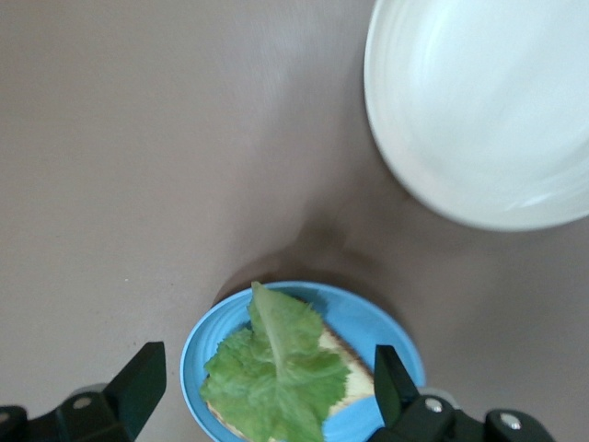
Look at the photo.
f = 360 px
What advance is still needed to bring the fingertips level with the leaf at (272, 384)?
10.6 cm
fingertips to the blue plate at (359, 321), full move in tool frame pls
Right 6.2 cm, down 3.3 cm and forward 11.6 cm
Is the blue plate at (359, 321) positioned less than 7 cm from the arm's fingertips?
No
